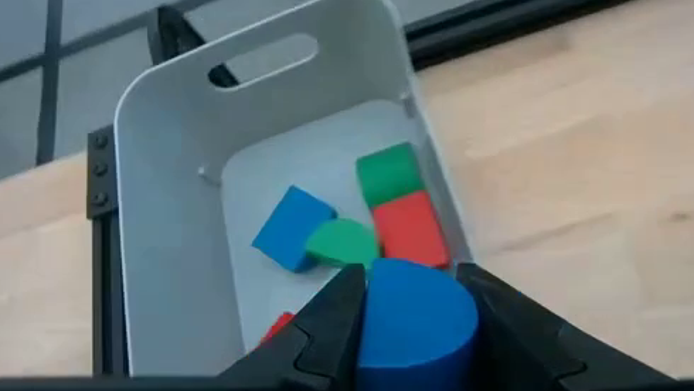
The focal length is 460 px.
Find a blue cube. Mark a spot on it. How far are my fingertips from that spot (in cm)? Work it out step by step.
Where the fingertips would meet: at (408, 291), depth: about 11.0 cm
Blue cube: at (291, 225), depth: about 23.5 cm
Forward = object depth - fingertip depth = 23.5 - 11.0 = 12.5 cm
Right of the fingertips: about -4.8 cm
Down from the fingertips: about -1.2 cm
Total distance = sqrt(forward^2 + right^2 + down^2) = sqrt(12.5^2 + (-4.8)^2 + (-1.2)^2) = 13.4 cm
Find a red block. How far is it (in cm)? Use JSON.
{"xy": [411, 227], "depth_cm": 21.8}
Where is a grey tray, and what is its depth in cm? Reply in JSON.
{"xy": [177, 207], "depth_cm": 23.0}
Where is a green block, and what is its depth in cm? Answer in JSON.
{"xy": [388, 172], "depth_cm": 23.2}
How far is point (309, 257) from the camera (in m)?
0.233
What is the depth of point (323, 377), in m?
0.060
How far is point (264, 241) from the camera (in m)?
0.239
